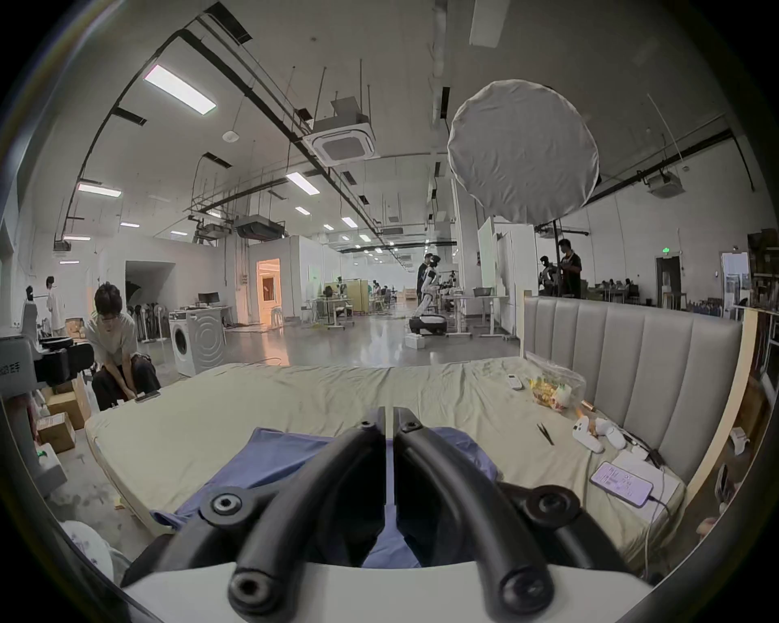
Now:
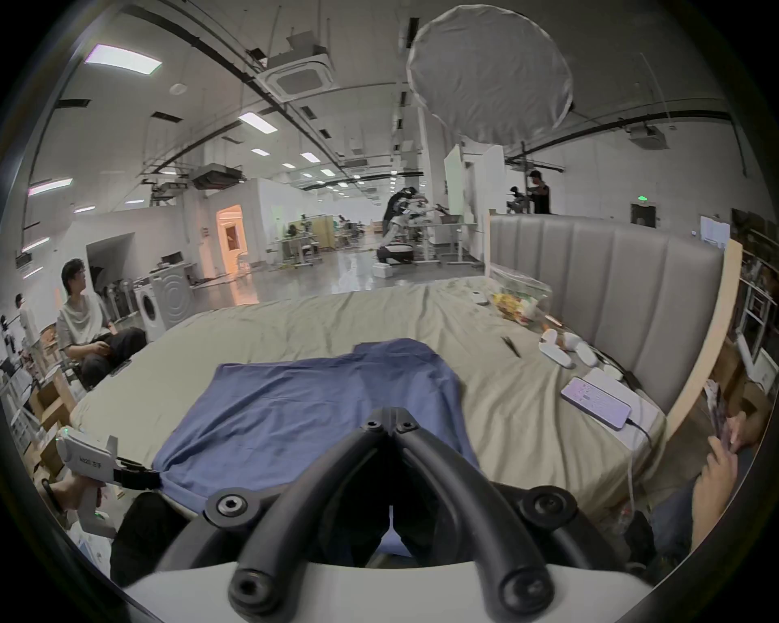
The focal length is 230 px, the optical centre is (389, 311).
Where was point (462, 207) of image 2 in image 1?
[494, 279]
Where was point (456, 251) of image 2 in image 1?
[487, 323]
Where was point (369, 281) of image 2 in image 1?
[399, 349]
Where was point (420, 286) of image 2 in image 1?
[457, 367]
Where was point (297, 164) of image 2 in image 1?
[336, 227]
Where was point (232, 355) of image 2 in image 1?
[269, 419]
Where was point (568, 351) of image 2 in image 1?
[599, 436]
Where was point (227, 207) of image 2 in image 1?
[267, 259]
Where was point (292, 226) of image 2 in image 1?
[328, 287]
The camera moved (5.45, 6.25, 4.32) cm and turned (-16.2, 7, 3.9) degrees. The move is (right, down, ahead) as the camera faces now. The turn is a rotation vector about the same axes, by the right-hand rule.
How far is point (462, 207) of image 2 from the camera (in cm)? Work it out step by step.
Match in image 1: (494, 279)
Lens distortion: too large to triangulate
Depth by eye ≈ 364.0 cm
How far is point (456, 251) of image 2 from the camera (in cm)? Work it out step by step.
Match in image 1: (487, 323)
Lens distortion: small
With the camera's turn undone = (487, 323) rotated by (16.2, -7, -3.9) degrees = (456, 252)
Parallax in y = 252 − 251 = 1 px, too small to triangulate
Depth by eye ≈ 498.0 cm
